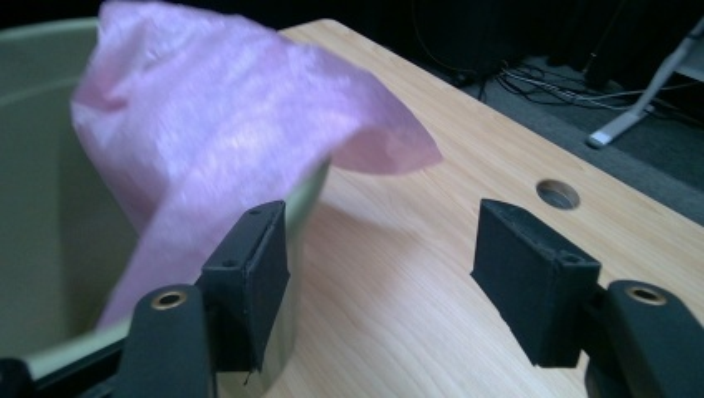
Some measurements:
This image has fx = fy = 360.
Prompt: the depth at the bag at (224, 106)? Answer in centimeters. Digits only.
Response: 16.1

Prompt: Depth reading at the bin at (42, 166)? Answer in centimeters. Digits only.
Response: 23.2

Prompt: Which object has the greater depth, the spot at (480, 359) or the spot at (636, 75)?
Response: spot at (636, 75)

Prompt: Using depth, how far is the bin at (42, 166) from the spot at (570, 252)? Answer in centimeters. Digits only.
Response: 29.4

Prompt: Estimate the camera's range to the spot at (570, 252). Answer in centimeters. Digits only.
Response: 6.9

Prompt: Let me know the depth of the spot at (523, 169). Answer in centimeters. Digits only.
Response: 44.3

